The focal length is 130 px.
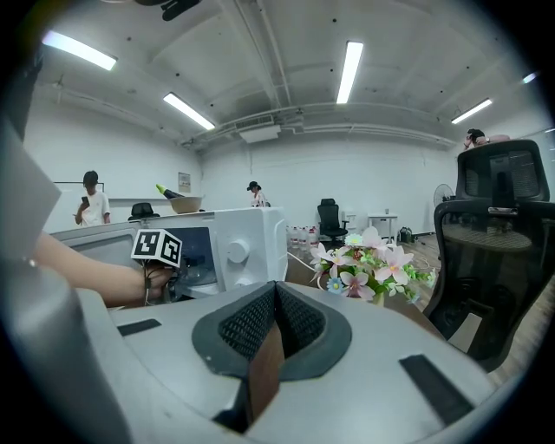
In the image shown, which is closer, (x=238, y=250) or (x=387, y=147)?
(x=238, y=250)

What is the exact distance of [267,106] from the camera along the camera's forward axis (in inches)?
101.62

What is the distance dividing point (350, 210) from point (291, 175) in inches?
68.54

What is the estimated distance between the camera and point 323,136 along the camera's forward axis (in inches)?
117.89

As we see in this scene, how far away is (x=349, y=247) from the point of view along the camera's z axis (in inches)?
9.81

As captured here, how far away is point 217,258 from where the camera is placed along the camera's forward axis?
0.961 feet

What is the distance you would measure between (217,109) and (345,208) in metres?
3.961

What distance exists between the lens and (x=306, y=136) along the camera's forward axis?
10.131ft

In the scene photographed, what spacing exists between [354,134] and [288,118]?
1.783 m

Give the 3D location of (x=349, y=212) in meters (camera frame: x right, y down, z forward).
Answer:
(1.679, -0.166, 2.826)

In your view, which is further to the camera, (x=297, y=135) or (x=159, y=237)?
(x=297, y=135)

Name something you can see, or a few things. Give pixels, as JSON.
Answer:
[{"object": "black office chair", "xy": [494, 243]}]

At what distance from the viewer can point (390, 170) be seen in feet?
8.826

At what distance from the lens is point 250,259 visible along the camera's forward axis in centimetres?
24.8

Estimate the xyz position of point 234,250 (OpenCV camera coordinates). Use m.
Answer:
(-0.080, 0.057, 0.232)

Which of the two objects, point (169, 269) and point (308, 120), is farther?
point (308, 120)

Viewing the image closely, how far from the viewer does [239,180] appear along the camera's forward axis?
3575mm

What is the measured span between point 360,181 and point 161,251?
3696mm
